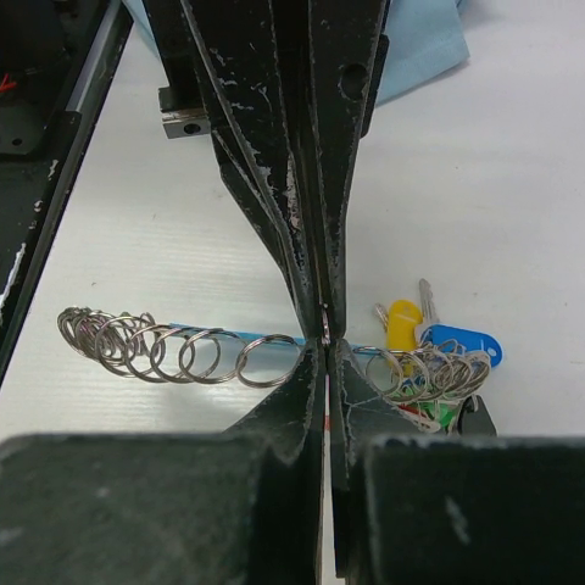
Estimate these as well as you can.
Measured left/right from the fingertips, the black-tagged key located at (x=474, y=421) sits 0.077 metres to the right.
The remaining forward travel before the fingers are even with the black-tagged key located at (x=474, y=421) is 0.027 metres.
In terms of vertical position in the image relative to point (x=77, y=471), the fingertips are further up.
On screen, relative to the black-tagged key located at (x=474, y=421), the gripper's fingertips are higher.
